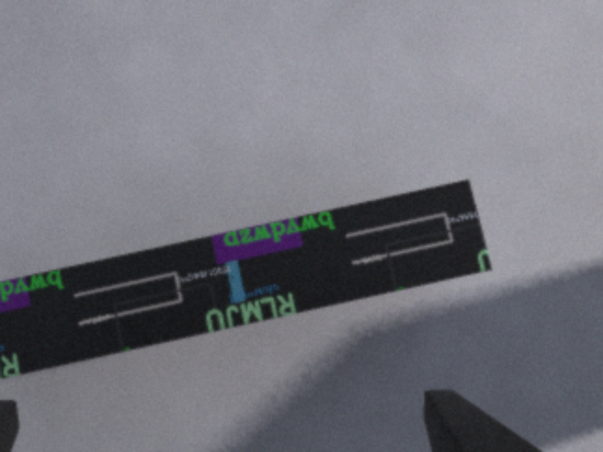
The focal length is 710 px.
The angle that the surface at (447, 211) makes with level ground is 0°.
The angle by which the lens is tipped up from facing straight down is 4°.
